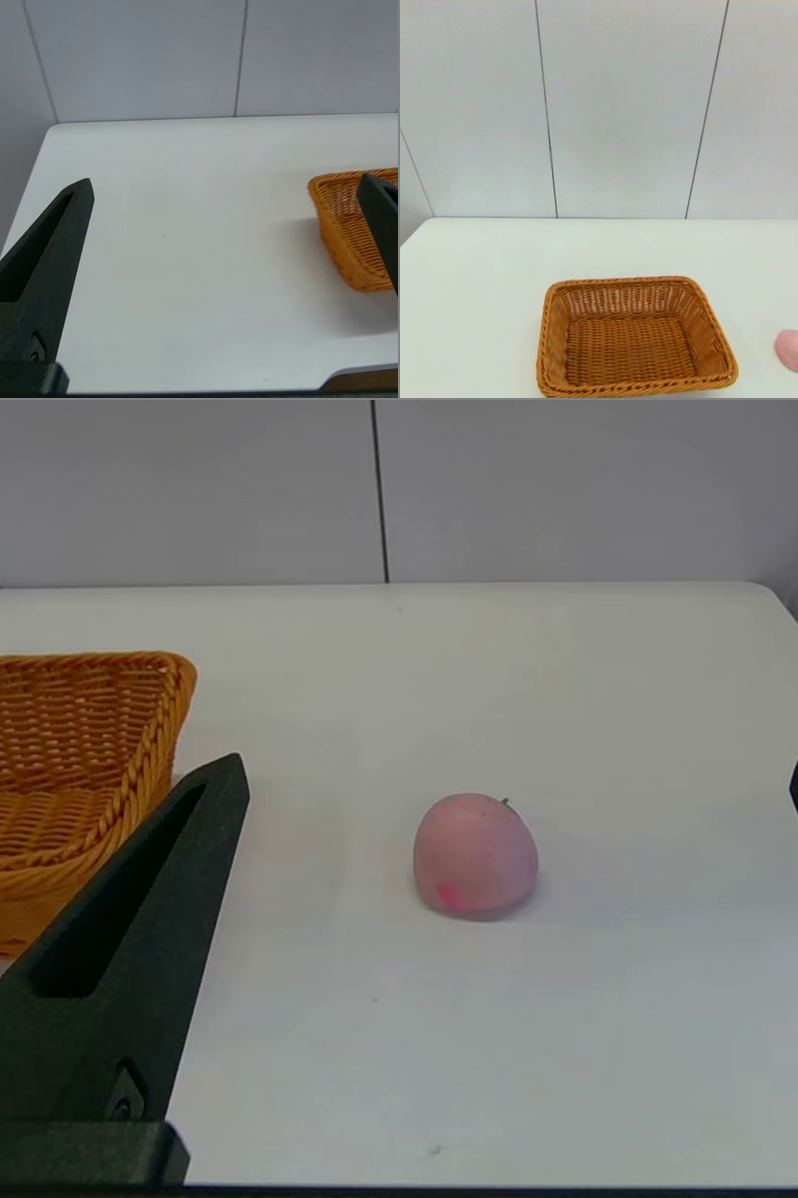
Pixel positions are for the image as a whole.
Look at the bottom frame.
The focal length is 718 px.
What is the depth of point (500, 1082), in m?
0.29
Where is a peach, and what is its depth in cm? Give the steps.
Pixel: (476, 854)
Edges: (475, 794), (475, 920)
Size in pixels = 920 - 794 = 126 px
True size: about 6.3 cm
Depth = focal length * true size / size in pixels = 718 * 6.3 / 126 = 35.9 cm
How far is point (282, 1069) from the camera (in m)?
0.29
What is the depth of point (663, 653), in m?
0.57
